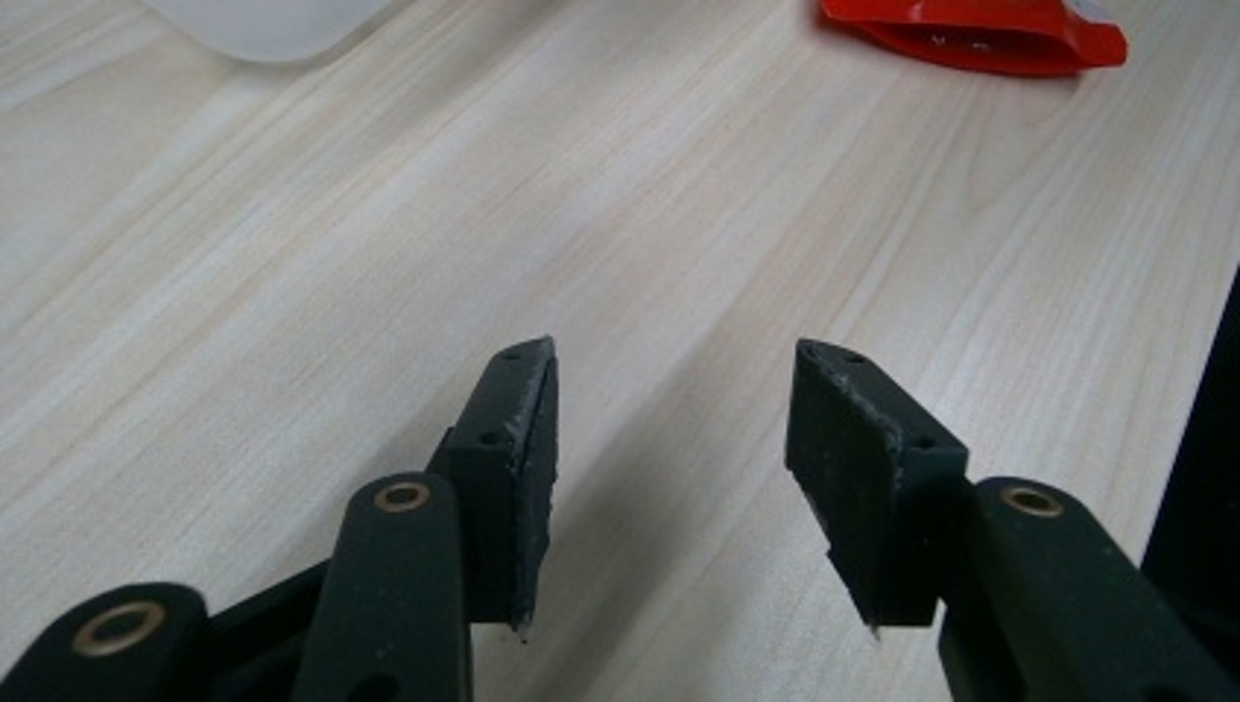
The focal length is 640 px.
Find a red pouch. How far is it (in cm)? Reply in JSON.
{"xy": [1022, 36], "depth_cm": 18.4}
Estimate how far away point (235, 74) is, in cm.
15.5
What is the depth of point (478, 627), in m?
0.12
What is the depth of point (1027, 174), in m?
0.18
